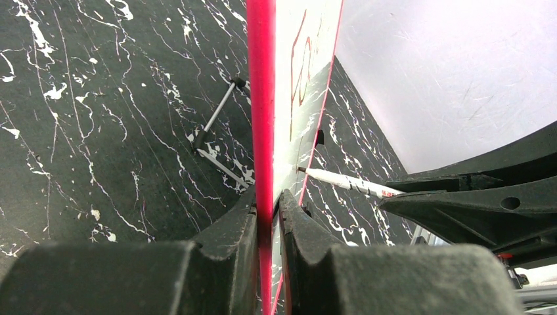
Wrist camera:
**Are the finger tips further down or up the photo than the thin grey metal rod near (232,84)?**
The finger tips are further down in the photo.

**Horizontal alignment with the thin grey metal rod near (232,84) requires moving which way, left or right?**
The answer is left.

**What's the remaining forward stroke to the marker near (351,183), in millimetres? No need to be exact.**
Approximately 43 millimeters.

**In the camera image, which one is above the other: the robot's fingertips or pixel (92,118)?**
In the camera image, pixel (92,118) is above the robot's fingertips.

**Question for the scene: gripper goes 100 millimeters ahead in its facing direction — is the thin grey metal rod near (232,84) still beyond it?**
yes

